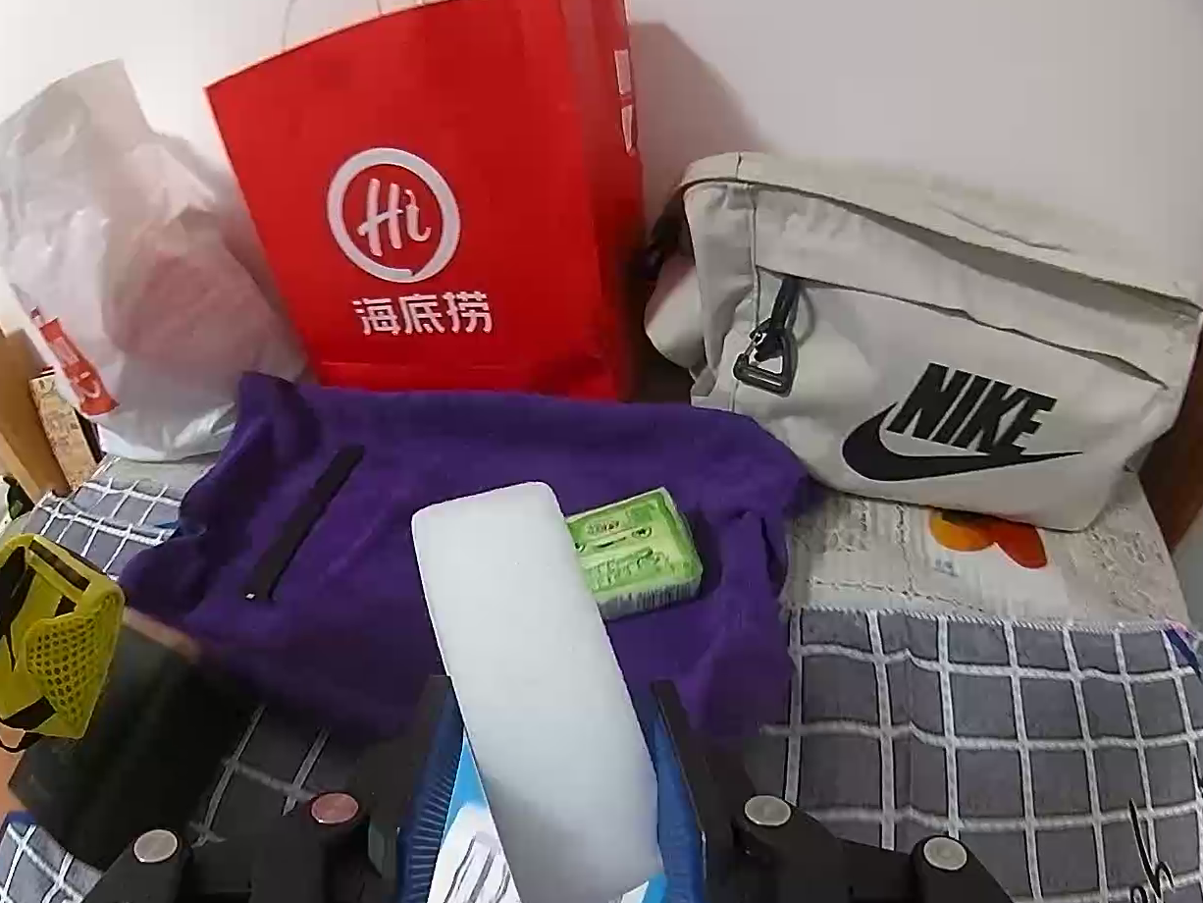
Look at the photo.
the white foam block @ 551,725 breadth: 3.0 centimetres
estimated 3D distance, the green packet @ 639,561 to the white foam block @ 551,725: 17.5 centimetres
